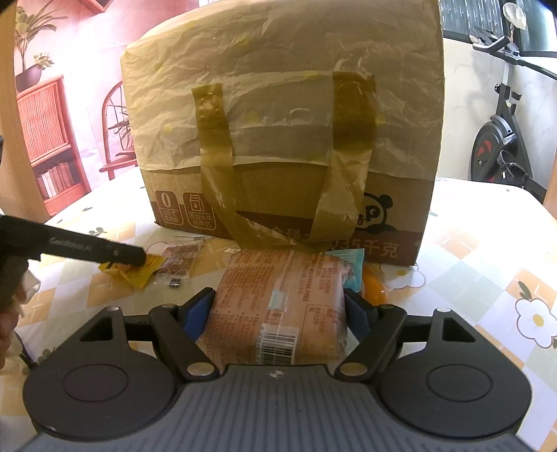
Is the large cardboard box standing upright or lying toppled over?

The large cardboard box is standing upright.

How much distance separates the camera from the big brown cardboard box at column 279, row 139?

That's 182 mm.

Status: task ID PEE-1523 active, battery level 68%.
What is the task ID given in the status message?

The task ID is PEE-1523.

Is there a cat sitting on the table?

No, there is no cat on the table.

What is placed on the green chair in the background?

The chair is red, not green.

